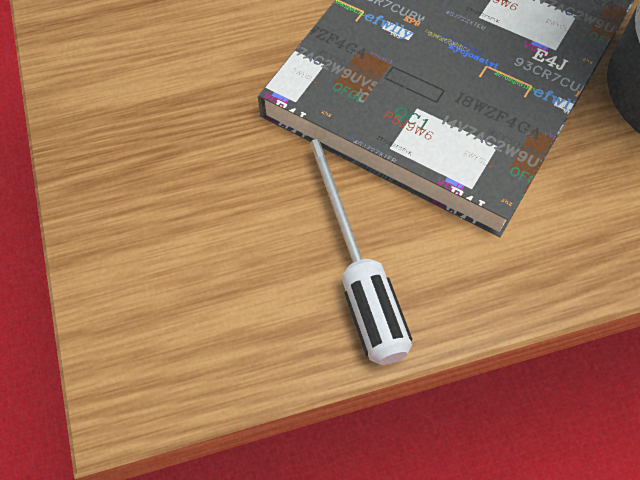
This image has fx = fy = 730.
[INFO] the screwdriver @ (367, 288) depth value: 30.8 cm
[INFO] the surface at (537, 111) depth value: 35.0 cm
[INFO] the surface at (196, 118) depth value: 37.3 cm
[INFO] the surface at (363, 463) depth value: 95.7 cm
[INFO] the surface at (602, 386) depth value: 100.0 cm
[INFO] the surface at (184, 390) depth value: 30.9 cm
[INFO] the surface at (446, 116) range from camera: 35.0 cm
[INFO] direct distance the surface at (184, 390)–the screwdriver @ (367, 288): 8.8 cm
